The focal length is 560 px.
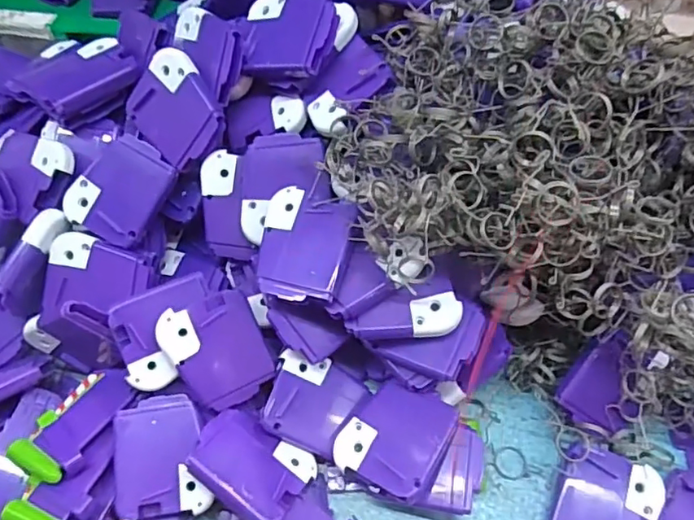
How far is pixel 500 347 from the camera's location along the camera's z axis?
1.053 feet

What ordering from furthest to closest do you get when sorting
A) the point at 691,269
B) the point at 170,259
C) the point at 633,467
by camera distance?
1. the point at 170,259
2. the point at 633,467
3. the point at 691,269

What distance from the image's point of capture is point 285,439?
316 mm

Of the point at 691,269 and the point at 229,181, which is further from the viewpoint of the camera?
the point at 229,181

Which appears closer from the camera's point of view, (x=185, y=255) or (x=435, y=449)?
(x=435, y=449)

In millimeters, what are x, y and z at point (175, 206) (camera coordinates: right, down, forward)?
(-106, -33, 347)

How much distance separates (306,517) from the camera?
0.310 meters

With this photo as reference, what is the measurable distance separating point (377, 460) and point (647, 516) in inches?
5.80

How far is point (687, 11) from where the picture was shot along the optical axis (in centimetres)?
39.2

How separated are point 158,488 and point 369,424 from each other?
0.385ft

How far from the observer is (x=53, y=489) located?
0.296 metres

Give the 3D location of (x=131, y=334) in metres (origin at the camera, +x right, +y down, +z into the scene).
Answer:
(-0.117, 0.041, 0.307)

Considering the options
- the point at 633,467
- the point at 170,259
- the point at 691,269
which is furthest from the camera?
the point at 170,259

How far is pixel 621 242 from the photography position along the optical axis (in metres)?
0.270

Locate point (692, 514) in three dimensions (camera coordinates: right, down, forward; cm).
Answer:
(18.8, 13.9, 30.9)

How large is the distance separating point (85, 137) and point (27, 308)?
113 mm

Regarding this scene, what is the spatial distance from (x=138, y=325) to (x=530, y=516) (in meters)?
0.242

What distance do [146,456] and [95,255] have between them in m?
0.119

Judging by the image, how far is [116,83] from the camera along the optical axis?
34.5cm

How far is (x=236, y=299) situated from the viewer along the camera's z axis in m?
0.319

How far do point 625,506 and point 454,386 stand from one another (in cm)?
10.9

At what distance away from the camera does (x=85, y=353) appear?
0.344 meters

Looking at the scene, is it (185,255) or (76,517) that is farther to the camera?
(185,255)
